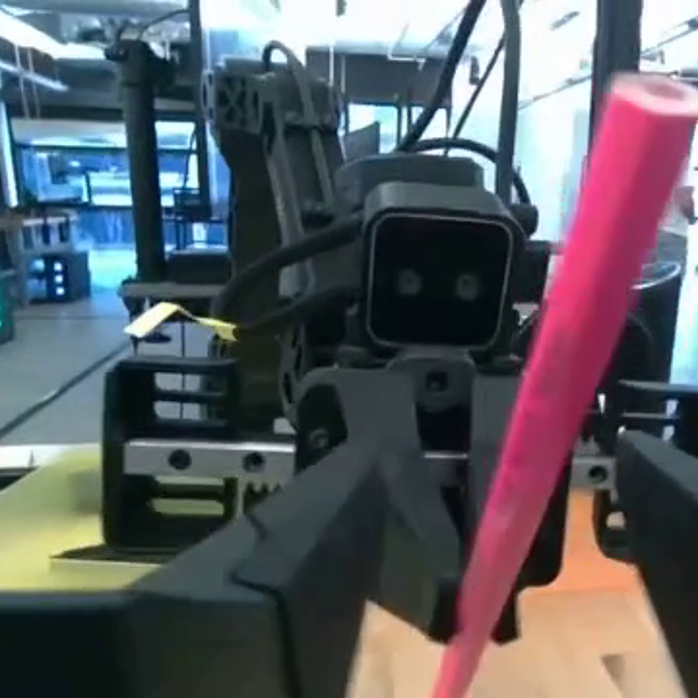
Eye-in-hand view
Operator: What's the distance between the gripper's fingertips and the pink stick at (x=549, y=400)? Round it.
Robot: approximately 3 centimetres
